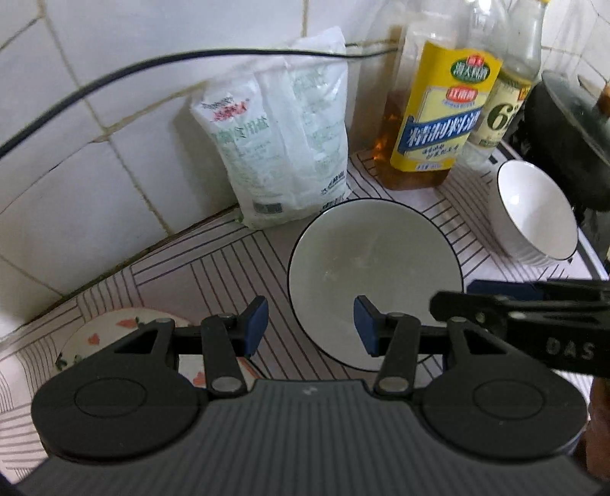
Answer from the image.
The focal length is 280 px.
Prompt: Check whether the distance from the camera to the white bag seen at (282, 145) exceeds 100 millimetres.
Response: yep

Prompt: Point (76, 200) from the white bag seen at (282, 145), distance? [millimeters]
Response: about 162 millimetres

Prompt: Tell me how far into the scene point (366, 437) sits, measured from the camera. [millimeters]
Response: about 45 millimetres

Prompt: How far is it from point (209, 443) over to point (432, 369)? [millimeters]
Response: about 197 millimetres

Prompt: Which sits further from the lens, point (76, 200) or point (209, 443)?
Response: point (76, 200)

Prompt: distance camera point (293, 353)
[millimeters]
Response: about 201 millimetres

Prompt: what is distance between point (366, 437) and point (293, 353)
[millimeters]
Response: about 164 millimetres

Prompt: What is the depth value of point (432, 369)? [millimeters]
Response: about 190 millimetres

